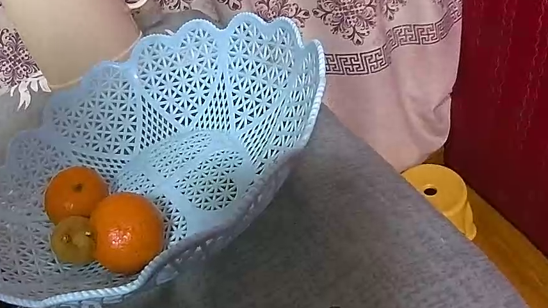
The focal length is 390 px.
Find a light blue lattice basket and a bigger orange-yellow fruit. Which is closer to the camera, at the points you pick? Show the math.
Light blue lattice basket: pixel (201, 125), depth ≈ 26.2 cm
Bigger orange-yellow fruit: pixel (127, 223), depth ≈ 17.6 cm
Comparison: 17.6 < 26.2
Closer: bigger orange-yellow fruit
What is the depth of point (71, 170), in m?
0.223
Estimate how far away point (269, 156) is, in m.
0.206
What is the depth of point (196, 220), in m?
0.204
